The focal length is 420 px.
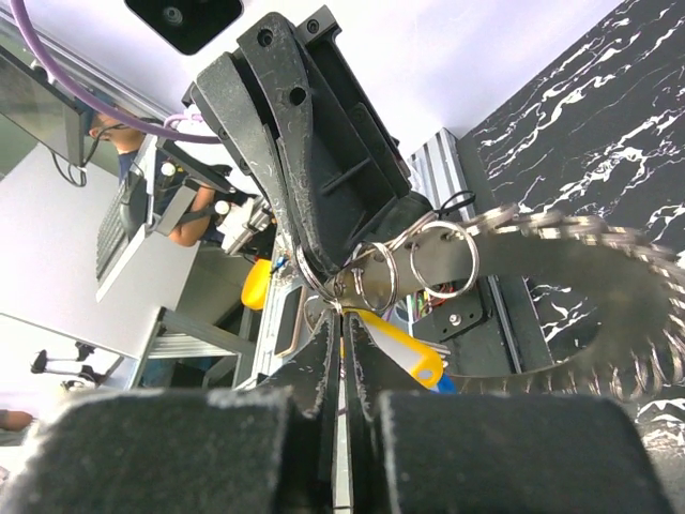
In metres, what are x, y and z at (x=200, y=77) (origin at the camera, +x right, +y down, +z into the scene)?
(-0.067, -0.084, 0.190)

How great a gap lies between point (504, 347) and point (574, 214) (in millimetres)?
162

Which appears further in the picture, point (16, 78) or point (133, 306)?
point (133, 306)

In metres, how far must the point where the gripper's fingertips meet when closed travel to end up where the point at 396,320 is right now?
0.466

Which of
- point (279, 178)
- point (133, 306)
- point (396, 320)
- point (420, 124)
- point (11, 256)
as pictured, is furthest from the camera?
point (133, 306)

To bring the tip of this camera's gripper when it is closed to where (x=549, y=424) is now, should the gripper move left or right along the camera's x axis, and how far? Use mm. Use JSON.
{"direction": "right", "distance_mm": 17}

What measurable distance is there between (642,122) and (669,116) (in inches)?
0.93

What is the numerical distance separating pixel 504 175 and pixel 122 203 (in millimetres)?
584

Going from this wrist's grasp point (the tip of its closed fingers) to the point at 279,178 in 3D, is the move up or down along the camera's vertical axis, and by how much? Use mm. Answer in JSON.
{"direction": "up", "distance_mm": 51}

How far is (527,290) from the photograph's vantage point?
45.5 centimetres

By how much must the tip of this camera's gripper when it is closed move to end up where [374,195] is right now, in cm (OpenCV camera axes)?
(1.4, -5.0, 4.6)

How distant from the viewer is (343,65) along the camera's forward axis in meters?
0.199

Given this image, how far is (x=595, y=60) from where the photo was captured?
1.732 feet

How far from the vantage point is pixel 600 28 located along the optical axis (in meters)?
0.547

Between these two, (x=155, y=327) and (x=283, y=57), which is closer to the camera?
(x=283, y=57)

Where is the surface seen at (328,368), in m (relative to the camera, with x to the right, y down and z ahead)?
(-0.004, 0.023, 0.090)

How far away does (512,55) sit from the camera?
2.116ft

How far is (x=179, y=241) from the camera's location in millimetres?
1513

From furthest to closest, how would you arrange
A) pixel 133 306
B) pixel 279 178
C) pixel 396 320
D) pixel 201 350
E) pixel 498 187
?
pixel 201 350
pixel 133 306
pixel 396 320
pixel 498 187
pixel 279 178

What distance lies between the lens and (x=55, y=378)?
2131 mm

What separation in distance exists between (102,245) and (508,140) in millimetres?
818

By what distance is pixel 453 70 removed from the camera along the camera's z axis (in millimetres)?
668

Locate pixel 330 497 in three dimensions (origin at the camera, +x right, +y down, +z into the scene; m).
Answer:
(-0.003, 0.040, 0.070)

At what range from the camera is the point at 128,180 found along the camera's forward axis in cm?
75.4

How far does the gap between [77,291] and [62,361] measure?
45.4 cm

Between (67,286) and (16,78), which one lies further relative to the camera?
(67,286)

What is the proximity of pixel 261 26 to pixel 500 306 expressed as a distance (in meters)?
0.396
